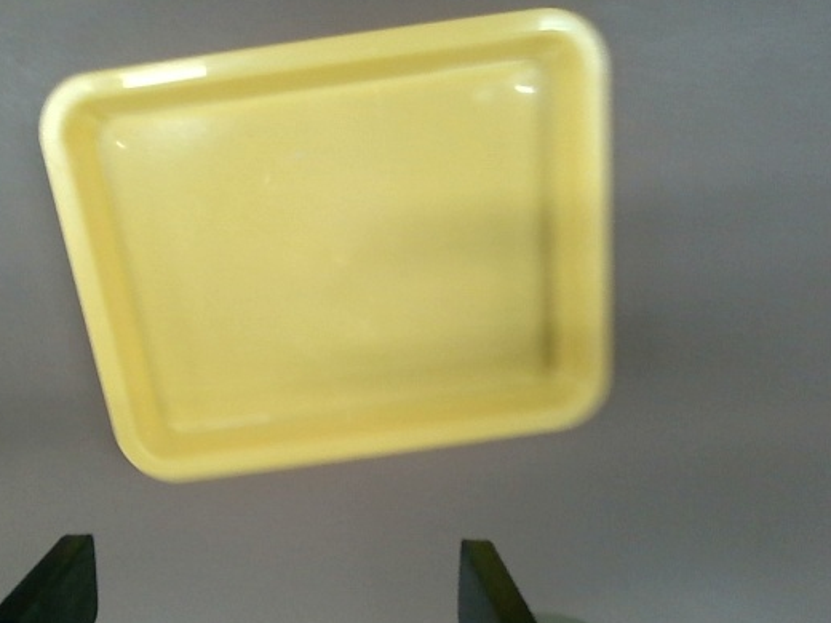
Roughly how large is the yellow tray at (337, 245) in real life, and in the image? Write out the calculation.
Real span ≈ 33.6 cm
Edges: (76, 286), (611, 210)
Apparent span = √((611 − 76)² + (286 − 210)²) = 540 px
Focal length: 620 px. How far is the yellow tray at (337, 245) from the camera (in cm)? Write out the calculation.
Distance from the camera = focal length × real span / apparent span = 620 × 33.6 / 540 = 38.6 cm
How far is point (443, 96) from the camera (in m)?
0.384
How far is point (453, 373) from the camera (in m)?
0.435
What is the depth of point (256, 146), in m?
0.389
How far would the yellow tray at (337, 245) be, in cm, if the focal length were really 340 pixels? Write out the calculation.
Distance from the camera = focal length × real span / apparent span = 340 × 33.6 / 540 = 21.2 cm
